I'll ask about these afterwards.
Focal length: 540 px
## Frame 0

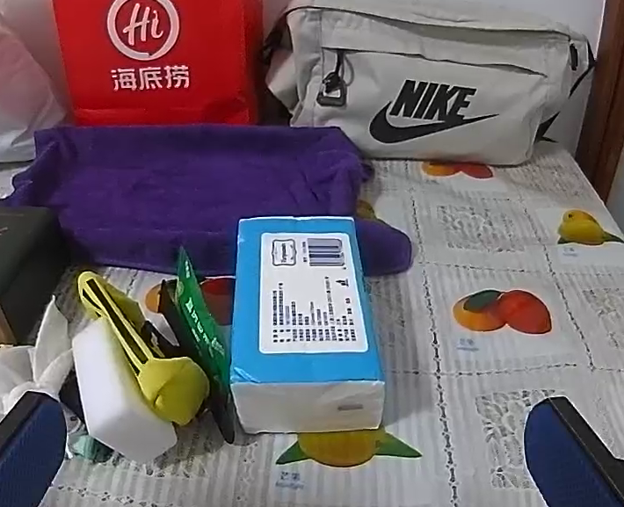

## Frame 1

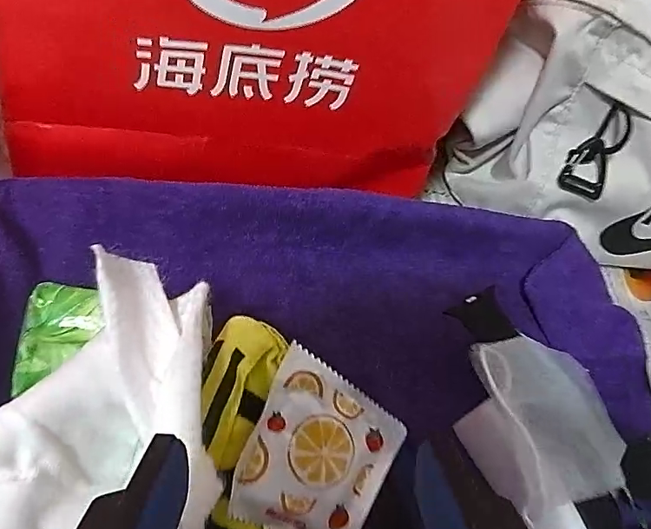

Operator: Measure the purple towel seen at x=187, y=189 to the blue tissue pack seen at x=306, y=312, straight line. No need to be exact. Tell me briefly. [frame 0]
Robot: Approximately 0.27 m.
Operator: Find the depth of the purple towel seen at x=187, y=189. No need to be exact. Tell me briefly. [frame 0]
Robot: Somewhere near 0.55 m.
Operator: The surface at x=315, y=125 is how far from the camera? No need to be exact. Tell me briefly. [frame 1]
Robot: 0.25 m or so.
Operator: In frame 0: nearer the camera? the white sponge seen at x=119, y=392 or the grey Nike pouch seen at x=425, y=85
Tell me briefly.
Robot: The white sponge.
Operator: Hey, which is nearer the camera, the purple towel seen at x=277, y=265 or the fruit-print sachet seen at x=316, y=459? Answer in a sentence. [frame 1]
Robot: The fruit-print sachet sits closer.
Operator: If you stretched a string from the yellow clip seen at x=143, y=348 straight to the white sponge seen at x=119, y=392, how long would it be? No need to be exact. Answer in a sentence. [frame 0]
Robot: That's roughly 0.03 m.
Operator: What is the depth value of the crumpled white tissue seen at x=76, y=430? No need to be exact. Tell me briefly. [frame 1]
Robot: Maybe 0.14 m.
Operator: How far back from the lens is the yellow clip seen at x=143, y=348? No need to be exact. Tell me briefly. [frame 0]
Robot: 0.29 m.
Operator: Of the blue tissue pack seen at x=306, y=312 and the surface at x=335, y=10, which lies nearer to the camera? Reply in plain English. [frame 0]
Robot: The blue tissue pack seen at x=306, y=312, by the look of it.
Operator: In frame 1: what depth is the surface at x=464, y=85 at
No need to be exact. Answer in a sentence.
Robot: It's roughly 0.25 m from the lens.
